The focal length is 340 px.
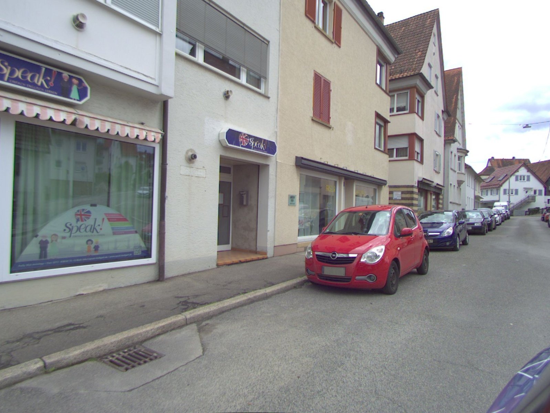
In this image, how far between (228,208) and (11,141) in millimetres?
6169

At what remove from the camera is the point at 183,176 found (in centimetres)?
680

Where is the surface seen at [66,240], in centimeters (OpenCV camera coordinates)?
(-316, 50, 499)

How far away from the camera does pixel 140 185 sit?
243 inches

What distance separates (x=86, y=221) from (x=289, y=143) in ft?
20.1

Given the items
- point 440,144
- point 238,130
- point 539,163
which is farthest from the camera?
point 539,163

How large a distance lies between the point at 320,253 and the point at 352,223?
198 centimetres

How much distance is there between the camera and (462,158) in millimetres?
38024

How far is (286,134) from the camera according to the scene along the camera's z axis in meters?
9.78

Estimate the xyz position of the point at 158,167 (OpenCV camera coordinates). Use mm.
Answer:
(-2190, -713, 6279)

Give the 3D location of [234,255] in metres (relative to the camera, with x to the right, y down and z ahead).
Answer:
(-1.06, 1.20, 8.76)

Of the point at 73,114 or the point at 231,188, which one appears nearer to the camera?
the point at 73,114

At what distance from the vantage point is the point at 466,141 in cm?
3971

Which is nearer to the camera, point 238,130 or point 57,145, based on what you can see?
point 57,145

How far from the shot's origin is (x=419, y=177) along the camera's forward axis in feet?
73.5

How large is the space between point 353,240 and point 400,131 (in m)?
18.4

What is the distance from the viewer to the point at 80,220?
5.19 meters

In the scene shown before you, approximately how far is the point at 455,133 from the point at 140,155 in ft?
109

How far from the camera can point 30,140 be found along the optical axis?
15.2 ft

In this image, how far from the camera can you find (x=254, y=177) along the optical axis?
376 inches

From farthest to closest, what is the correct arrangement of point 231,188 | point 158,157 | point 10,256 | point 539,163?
1. point 539,163
2. point 231,188
3. point 158,157
4. point 10,256

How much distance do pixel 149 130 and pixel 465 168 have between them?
39692 mm

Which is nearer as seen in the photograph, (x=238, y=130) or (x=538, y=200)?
(x=238, y=130)
